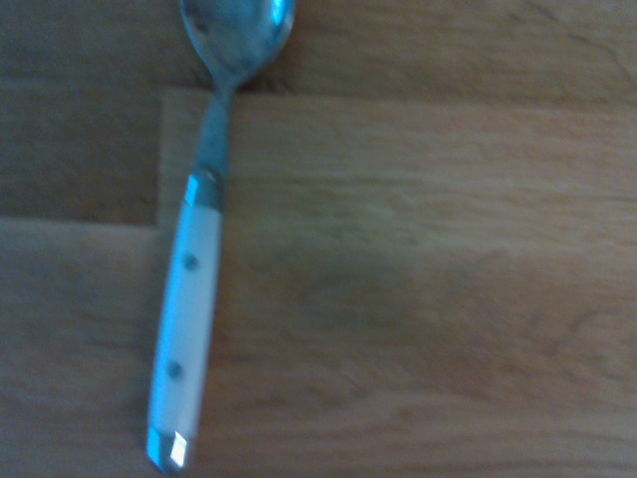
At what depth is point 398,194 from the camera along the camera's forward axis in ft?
0.823

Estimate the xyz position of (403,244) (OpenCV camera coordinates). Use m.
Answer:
(0.035, 0.002, 0.249)

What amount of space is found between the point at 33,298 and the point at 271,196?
0.341 feet

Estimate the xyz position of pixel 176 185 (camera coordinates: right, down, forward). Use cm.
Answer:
(-5.8, -2.3, 24.9)

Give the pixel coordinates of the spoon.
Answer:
(194,289)

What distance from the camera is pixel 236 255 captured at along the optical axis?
9.80 inches

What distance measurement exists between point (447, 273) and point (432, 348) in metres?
0.031

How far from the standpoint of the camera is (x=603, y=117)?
0.255m

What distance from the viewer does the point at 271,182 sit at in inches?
9.93

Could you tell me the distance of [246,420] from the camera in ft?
0.790

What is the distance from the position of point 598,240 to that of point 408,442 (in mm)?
113

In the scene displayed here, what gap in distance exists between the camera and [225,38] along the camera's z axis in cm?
24.2

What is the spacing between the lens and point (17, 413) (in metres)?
0.239

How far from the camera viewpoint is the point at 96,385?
0.240m

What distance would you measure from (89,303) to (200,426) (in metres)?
0.067
